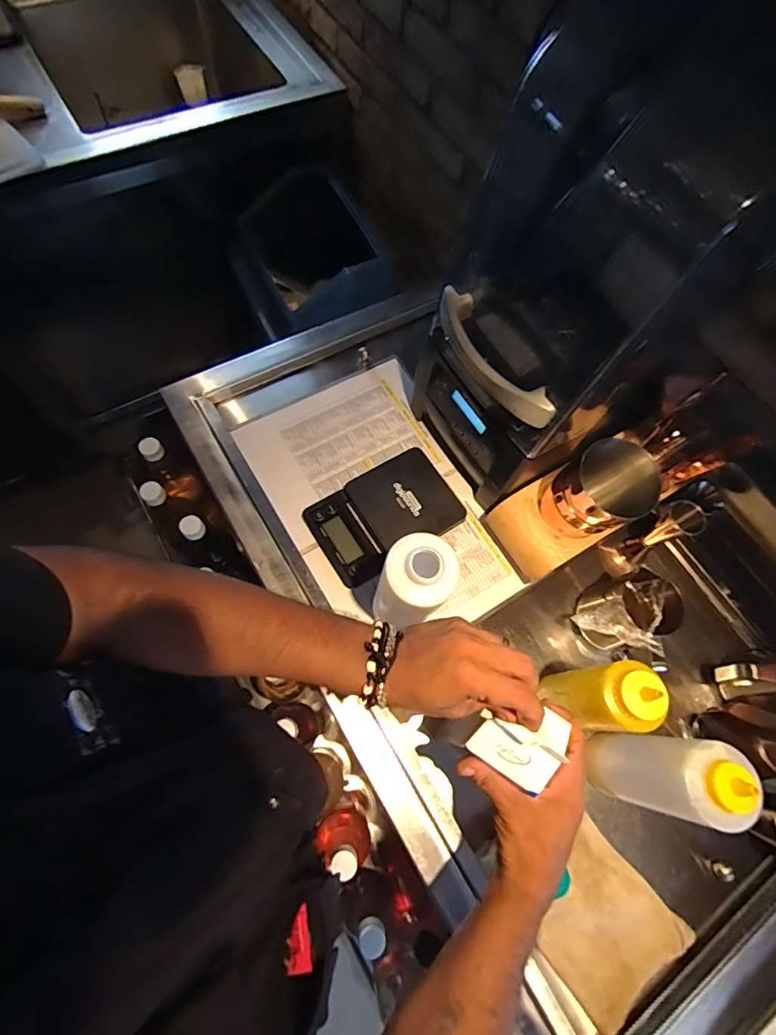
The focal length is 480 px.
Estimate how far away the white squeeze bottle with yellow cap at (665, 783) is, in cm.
49.9
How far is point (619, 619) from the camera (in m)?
0.569
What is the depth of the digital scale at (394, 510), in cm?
65.5
